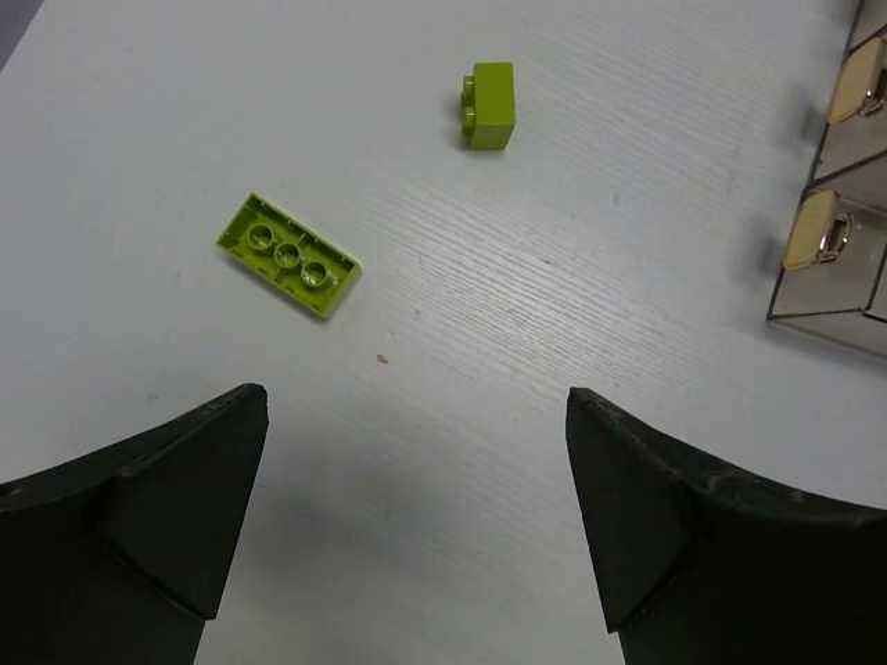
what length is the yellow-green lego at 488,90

41 mm

